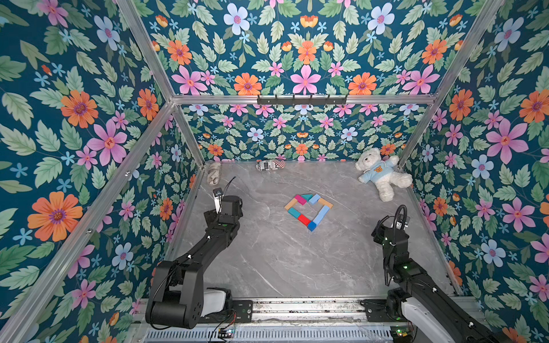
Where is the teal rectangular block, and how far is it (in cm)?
(292, 211), 101.7 cm
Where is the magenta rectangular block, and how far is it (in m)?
(300, 200), 1.050 m
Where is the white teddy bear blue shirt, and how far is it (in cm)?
(378, 169), 107.7 cm
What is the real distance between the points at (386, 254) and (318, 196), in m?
0.443
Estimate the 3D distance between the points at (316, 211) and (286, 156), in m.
0.394
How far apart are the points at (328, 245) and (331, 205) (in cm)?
20.6
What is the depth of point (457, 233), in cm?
86.3
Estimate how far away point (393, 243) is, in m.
0.635
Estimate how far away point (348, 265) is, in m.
0.861
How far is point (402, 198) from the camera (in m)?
1.068
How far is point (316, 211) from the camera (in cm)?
101.6
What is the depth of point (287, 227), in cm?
96.9
